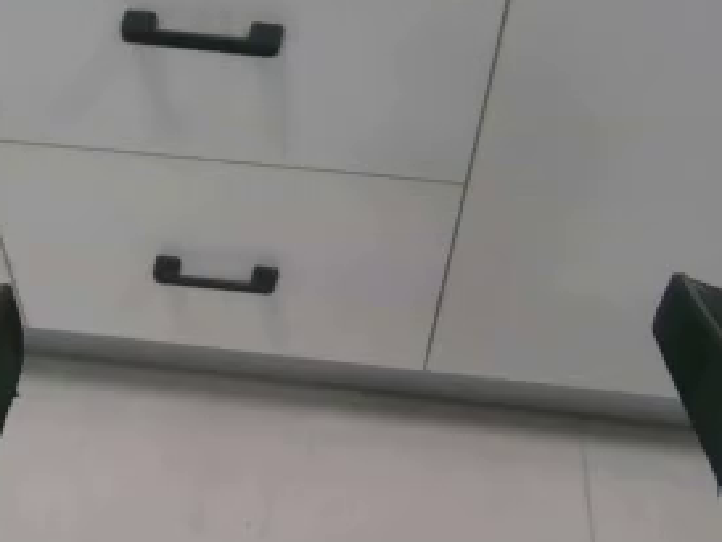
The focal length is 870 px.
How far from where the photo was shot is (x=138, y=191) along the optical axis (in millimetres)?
650

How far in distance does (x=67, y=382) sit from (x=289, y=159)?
381 mm

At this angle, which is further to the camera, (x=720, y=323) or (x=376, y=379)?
(x=376, y=379)

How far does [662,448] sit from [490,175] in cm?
40.6

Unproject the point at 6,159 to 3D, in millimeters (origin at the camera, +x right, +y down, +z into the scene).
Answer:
(-268, -83, 635)

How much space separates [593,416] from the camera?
35.05 inches

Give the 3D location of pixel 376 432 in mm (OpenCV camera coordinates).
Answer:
(12, 161, 850)

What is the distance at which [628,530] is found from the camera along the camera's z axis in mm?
809

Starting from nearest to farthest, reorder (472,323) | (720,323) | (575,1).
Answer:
(720,323)
(575,1)
(472,323)

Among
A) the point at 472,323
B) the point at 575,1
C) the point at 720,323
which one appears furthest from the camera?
the point at 472,323

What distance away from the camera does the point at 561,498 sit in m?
0.824

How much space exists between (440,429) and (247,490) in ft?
0.668

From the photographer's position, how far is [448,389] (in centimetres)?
85.7

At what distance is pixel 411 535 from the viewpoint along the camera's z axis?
0.779 metres

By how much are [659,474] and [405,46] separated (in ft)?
1.711

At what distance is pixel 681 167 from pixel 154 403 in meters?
0.520

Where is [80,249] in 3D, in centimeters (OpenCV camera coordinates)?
(-23.2, -1.7, 69.5)

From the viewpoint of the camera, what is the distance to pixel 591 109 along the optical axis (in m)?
0.586

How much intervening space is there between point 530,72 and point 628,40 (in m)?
0.059

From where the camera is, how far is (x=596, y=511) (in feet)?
2.689

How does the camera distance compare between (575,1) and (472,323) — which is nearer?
(575,1)

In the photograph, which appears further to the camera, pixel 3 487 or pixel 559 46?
pixel 3 487

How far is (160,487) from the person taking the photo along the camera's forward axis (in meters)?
0.781
